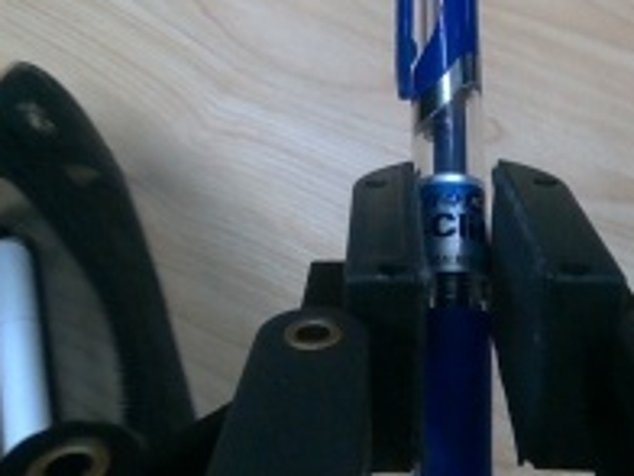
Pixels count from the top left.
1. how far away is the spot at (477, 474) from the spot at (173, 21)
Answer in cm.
23.1 cm.
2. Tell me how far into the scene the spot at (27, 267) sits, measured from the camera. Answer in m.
0.235 m.
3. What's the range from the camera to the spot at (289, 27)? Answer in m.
0.264 m.
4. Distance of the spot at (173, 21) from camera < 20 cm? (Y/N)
N.
